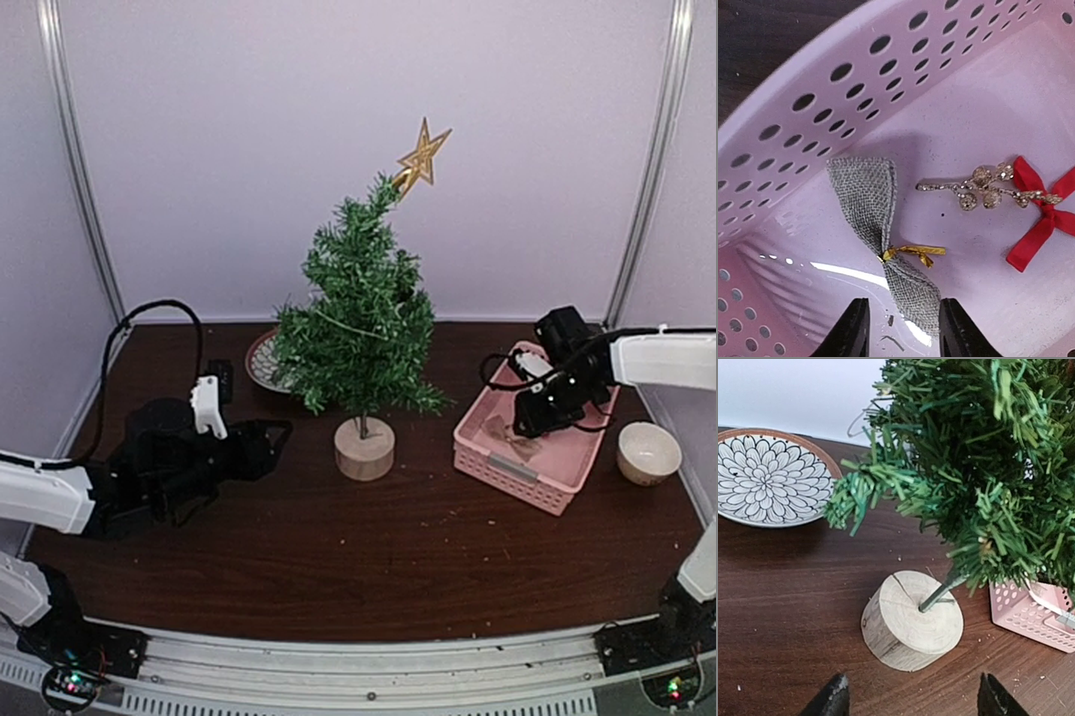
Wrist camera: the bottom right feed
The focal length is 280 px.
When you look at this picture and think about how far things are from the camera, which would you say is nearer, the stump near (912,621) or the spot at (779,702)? spot at (779,702)
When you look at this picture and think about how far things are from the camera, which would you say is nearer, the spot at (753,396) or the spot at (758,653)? spot at (758,653)
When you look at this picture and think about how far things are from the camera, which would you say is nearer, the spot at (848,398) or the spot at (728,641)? spot at (728,641)
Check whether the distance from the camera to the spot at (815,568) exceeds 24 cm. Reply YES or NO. YES.
